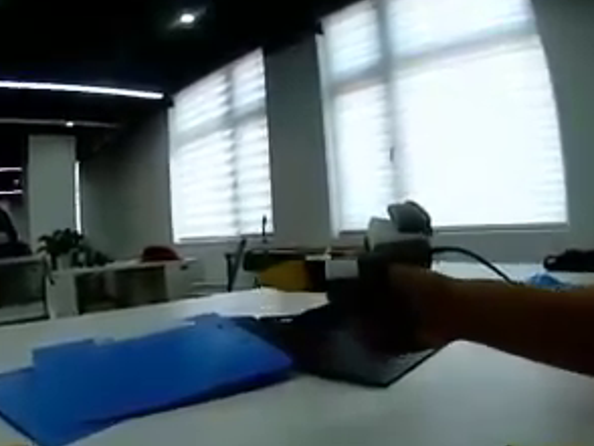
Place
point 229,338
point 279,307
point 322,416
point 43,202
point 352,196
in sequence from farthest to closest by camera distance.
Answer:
point 43,202 → point 352,196 → point 279,307 → point 229,338 → point 322,416

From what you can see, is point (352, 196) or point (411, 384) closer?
point (411, 384)

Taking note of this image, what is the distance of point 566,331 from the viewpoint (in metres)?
0.320

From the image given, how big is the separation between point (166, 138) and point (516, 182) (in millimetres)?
4816

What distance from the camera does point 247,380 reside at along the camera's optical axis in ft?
1.654

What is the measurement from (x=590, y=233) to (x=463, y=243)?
87.3cm

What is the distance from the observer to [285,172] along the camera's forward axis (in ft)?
13.078

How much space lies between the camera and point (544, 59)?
2.119 metres

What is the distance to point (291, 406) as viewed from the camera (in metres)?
0.451

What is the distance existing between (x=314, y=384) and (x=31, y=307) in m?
2.633

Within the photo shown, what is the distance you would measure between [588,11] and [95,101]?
6.200 meters

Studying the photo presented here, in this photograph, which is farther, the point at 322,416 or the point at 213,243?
the point at 213,243

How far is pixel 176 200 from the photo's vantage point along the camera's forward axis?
18.701 feet

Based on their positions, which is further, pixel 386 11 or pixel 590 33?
pixel 386 11

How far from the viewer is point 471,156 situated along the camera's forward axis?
2574mm

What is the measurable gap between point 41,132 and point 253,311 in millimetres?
6866

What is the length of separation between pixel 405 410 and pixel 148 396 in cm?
29.5

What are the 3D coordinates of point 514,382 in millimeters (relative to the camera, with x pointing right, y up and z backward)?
(270, -190, -450)

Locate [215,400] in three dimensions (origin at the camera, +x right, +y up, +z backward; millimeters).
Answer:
(-97, -212, -474)

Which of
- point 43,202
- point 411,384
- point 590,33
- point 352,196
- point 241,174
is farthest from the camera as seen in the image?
point 43,202

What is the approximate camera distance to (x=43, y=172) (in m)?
6.225

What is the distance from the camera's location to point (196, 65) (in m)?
4.991

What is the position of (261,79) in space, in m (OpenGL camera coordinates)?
(-0.351, 1.480, -4.218)
